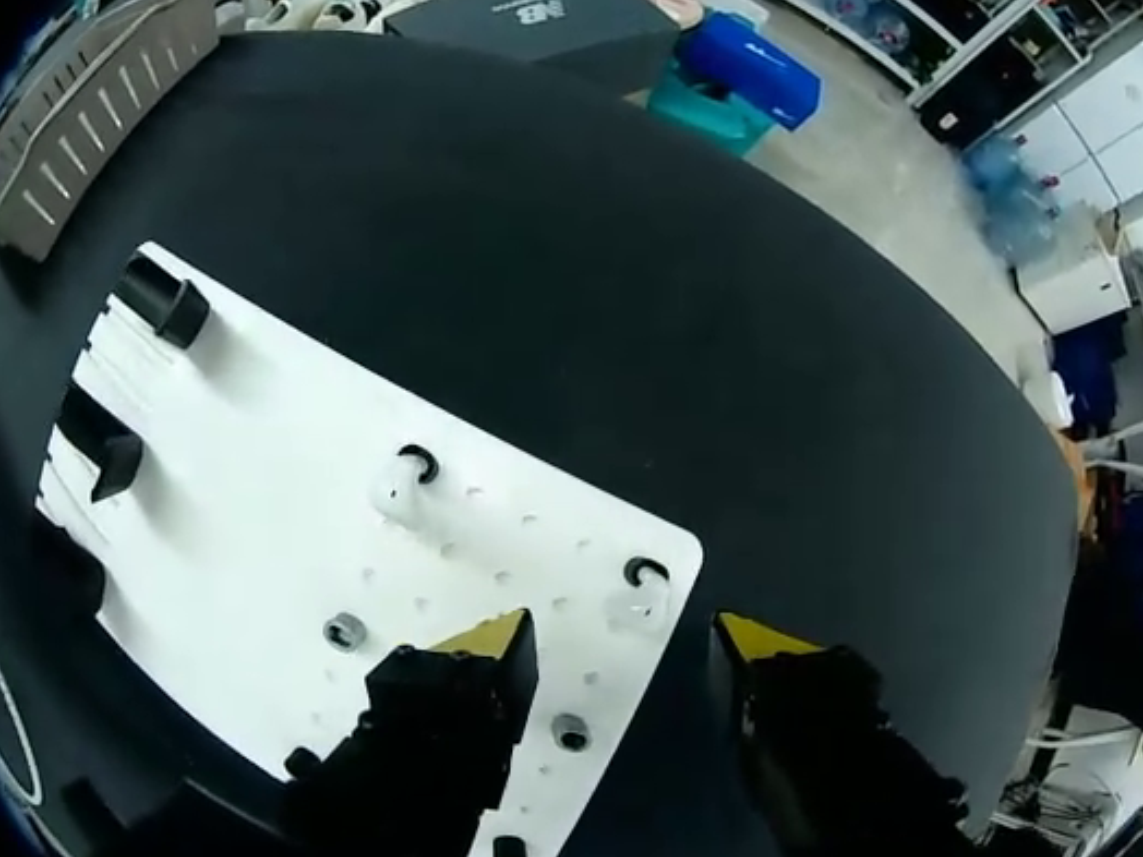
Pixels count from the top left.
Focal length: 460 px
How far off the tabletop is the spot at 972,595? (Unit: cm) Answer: 0.0 cm
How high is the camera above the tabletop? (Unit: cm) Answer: 15.6 cm
